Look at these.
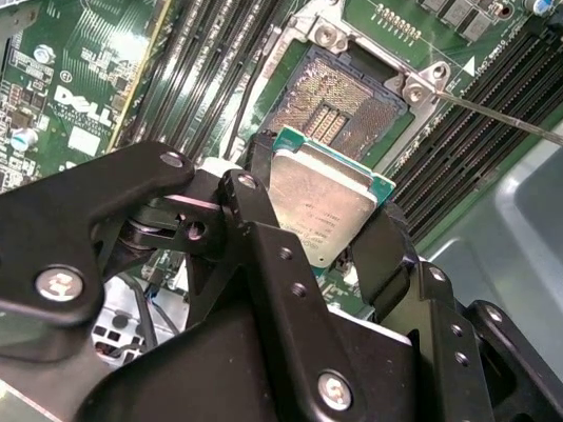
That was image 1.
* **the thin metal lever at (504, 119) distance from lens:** 5.4 inches
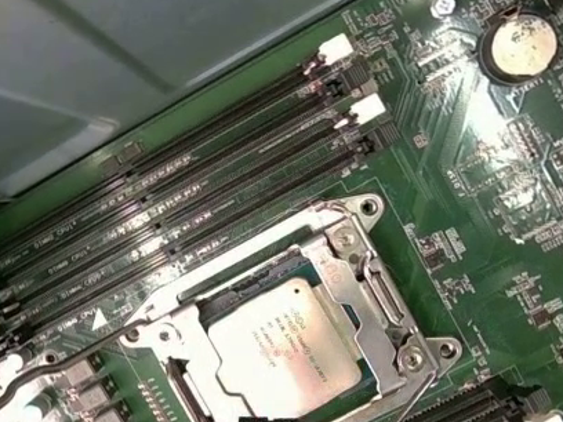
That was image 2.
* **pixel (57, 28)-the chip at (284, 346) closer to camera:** pixel (57, 28)
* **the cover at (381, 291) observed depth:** 7.3 inches
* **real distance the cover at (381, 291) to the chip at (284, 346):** 1.5 inches
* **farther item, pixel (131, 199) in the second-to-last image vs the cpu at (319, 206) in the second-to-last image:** the cpu at (319, 206) in the second-to-last image
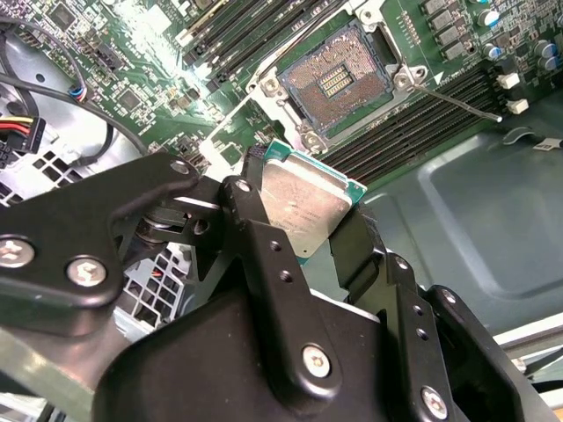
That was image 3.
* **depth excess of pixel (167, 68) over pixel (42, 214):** 6.1 inches
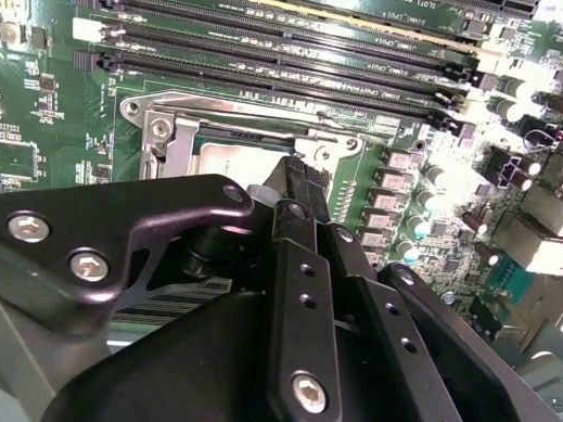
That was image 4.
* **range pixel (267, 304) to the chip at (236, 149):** 4.0 inches
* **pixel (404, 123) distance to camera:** 7.5 inches
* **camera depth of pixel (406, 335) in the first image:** 4.0 inches
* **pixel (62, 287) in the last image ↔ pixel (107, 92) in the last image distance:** 4.7 inches
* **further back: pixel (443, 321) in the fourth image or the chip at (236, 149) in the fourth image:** the chip at (236, 149) in the fourth image
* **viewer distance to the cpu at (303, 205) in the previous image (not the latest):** 5.8 inches
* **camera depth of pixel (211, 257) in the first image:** 4.4 inches
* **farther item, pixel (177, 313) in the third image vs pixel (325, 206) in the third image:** pixel (177, 313) in the third image
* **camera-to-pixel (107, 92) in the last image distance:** 6.5 inches
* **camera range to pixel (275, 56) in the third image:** 8.6 inches
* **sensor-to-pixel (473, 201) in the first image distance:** 8.5 inches
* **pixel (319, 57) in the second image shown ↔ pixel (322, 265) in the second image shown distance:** 2.6 inches
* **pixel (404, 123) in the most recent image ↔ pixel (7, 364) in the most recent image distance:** 6.7 inches
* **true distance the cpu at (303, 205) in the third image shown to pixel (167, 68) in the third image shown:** 5.8 inches
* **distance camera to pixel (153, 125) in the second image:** 7.3 inches
